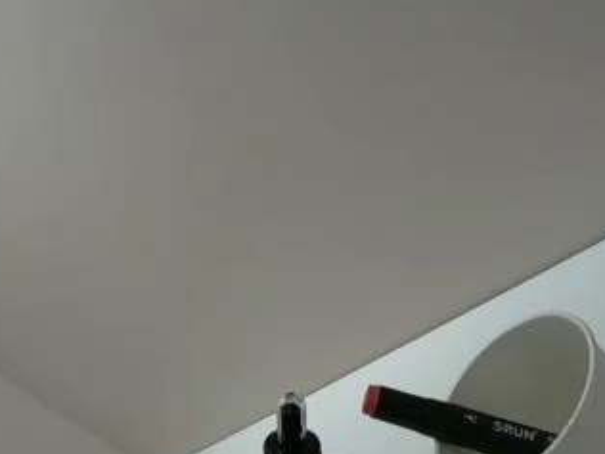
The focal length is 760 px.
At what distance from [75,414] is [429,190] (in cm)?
63.4

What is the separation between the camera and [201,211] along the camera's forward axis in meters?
0.653

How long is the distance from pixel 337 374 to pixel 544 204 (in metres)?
0.294

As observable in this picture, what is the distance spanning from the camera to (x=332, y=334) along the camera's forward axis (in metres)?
0.712

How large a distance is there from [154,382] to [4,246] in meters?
0.233

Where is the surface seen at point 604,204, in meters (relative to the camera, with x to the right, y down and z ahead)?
(0.209, -0.016, 0.533)

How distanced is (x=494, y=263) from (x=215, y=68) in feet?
0.861

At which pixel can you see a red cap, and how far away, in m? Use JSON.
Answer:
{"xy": [376, 401], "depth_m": 0.338}

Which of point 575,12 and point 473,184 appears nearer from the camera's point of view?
point 575,12

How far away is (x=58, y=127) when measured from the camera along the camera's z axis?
2.078ft

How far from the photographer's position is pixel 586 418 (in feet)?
0.933

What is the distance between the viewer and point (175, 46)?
21.56 inches

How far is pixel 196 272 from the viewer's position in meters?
0.708

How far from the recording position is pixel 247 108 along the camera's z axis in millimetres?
565

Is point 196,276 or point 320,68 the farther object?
point 196,276

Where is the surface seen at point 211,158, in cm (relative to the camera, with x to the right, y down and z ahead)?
(-7.4, -5.5, 61.0)

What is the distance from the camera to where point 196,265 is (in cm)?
70.1

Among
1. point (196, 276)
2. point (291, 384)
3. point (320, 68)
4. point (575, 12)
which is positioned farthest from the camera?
point (291, 384)
